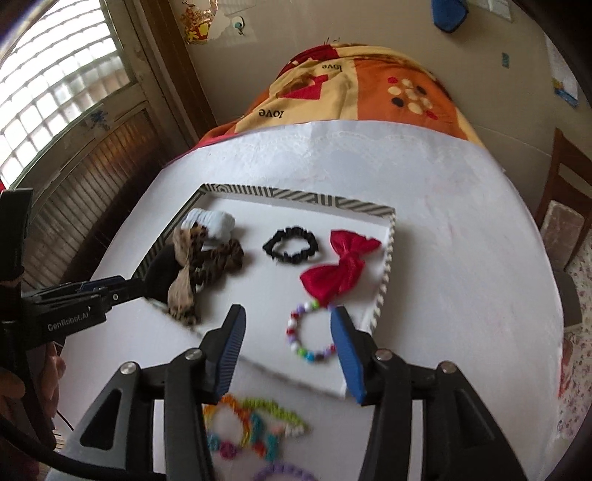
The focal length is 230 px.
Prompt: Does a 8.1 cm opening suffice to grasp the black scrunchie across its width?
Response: Yes

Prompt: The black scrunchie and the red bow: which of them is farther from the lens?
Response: The black scrunchie

